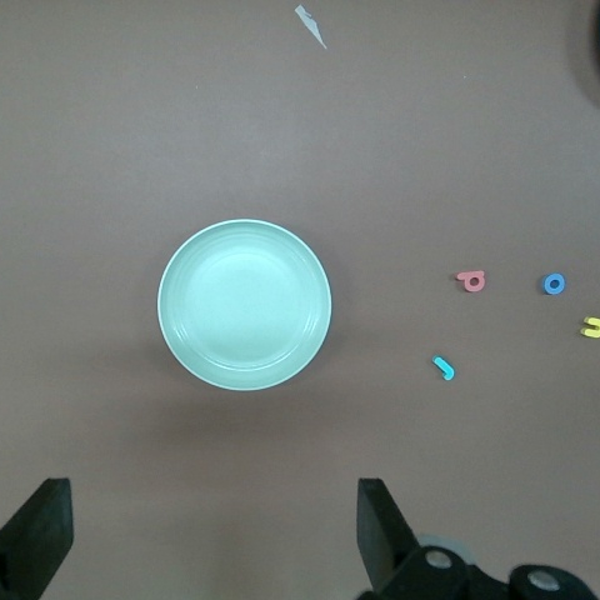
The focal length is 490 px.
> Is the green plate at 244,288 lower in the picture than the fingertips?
no
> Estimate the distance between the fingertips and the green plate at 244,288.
0.415 m
